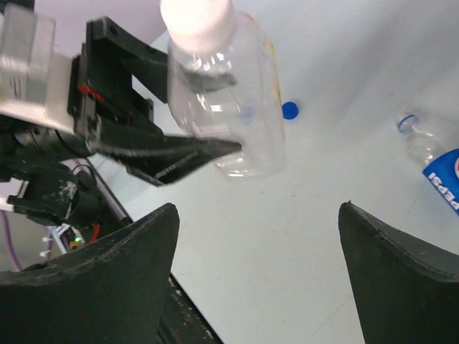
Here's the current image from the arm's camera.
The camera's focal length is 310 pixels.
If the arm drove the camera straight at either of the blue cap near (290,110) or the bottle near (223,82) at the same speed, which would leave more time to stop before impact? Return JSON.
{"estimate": "the blue cap"}
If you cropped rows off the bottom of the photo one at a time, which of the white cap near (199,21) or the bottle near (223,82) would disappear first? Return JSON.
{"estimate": "the bottle"}
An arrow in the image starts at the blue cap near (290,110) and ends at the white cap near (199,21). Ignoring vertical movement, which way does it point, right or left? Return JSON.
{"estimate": "left"}
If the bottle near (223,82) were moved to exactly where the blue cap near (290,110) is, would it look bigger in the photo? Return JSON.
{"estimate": "no"}
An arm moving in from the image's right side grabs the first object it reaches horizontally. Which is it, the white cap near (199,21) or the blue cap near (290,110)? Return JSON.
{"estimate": "the blue cap"}
